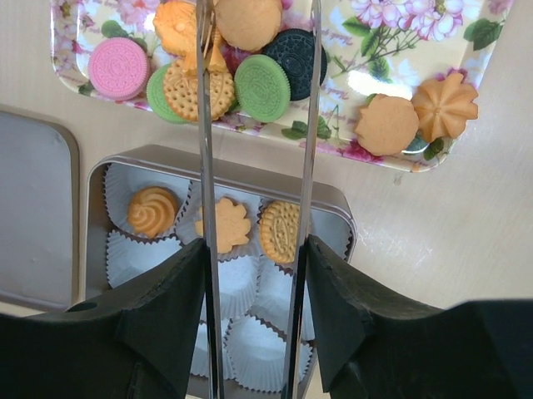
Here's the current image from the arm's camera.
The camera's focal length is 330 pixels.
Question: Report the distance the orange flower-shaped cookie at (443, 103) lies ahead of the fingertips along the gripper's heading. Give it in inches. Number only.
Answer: 4.0

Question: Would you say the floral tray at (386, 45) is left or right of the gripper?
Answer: right

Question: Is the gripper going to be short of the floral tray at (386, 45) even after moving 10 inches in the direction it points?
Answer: no

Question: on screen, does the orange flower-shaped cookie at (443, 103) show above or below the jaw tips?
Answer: above

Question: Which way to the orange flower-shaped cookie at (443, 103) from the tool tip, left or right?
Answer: right

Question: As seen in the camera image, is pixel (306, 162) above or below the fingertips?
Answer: above

